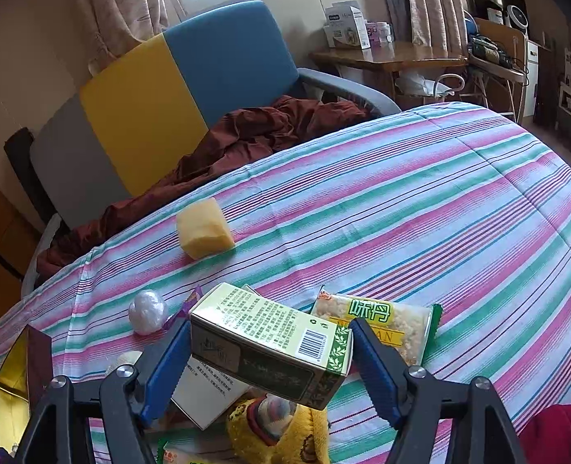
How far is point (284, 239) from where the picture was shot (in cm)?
27.0

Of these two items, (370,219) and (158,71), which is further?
(158,71)

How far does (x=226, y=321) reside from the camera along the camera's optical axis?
0.09 metres

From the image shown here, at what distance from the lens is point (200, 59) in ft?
2.14

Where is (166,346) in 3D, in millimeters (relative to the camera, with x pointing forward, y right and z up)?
(77, -43, -42)

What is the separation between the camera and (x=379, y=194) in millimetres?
278

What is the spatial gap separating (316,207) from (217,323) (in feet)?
0.71

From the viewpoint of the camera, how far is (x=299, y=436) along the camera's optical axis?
0.11 m

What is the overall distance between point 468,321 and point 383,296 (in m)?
0.08

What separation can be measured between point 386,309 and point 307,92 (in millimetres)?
840

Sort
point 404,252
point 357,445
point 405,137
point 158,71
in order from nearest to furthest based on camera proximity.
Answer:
point 357,445, point 404,252, point 405,137, point 158,71

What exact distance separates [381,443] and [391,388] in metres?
0.12

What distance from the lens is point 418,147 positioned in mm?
320

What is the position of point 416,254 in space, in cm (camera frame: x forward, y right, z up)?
(21.5, 12.5, -1.9)

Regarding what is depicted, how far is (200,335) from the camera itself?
0.10m

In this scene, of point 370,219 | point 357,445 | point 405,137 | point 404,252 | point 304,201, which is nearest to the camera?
point 357,445

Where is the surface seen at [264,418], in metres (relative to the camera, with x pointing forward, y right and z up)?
(0.112, -0.011, -0.104)

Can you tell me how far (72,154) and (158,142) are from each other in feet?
1.22

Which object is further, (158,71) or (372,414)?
(158,71)

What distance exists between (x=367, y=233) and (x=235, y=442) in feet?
0.72

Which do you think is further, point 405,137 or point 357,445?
point 405,137

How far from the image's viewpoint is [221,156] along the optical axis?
477mm

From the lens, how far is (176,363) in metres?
0.08
